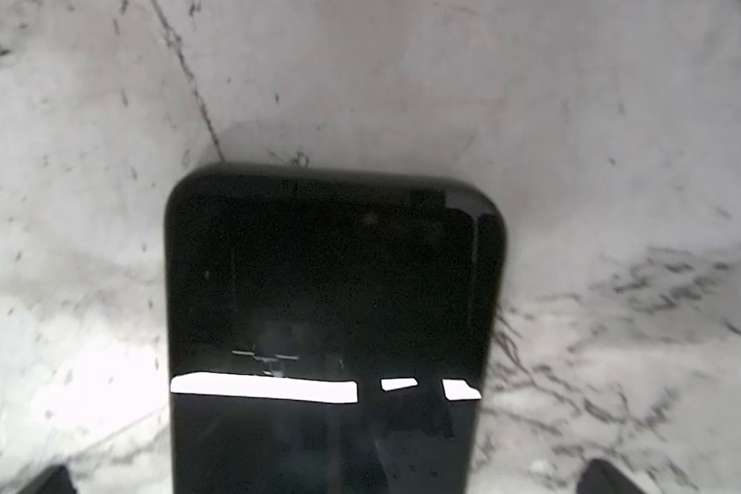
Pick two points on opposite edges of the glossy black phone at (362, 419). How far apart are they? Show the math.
Real size ~ 7.1 cm
Edge pixels: (170, 419), (477, 419)
Size in pixels = 477 - 170 = 307 px
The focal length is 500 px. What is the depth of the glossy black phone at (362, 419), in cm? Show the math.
Distance = focal length * real size / size in pixels = 500 * 7.1 / 307 = 11.6 cm
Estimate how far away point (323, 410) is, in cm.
11.4
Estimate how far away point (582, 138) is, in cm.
10.4
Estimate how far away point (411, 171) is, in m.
0.107
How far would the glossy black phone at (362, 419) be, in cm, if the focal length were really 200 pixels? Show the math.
Distance = focal length * real size / size in pixels = 200 * 7.1 / 307 = 4.6 cm
